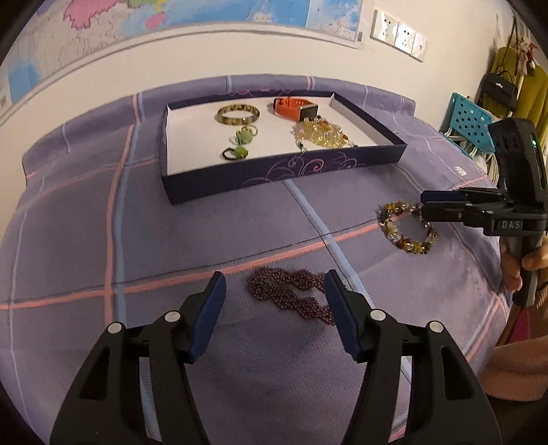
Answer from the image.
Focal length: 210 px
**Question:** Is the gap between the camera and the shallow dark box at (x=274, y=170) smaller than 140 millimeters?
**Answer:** no

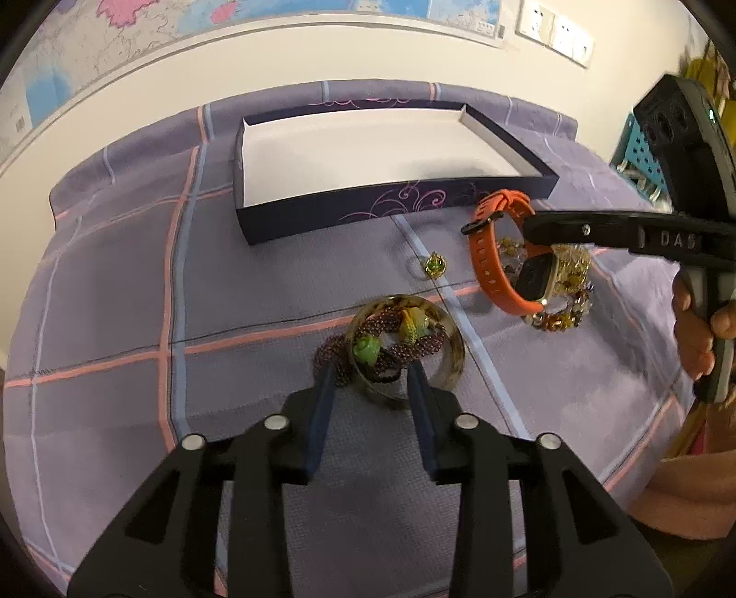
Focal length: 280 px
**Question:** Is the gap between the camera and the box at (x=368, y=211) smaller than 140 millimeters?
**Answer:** no

